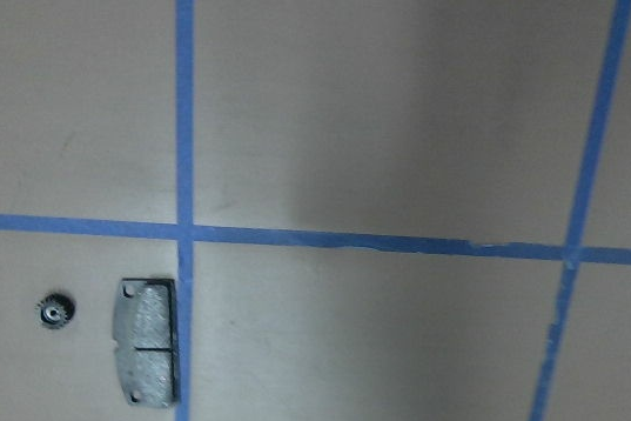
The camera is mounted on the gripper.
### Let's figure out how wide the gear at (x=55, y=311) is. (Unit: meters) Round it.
0.03 m

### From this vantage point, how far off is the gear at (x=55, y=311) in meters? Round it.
0.42 m

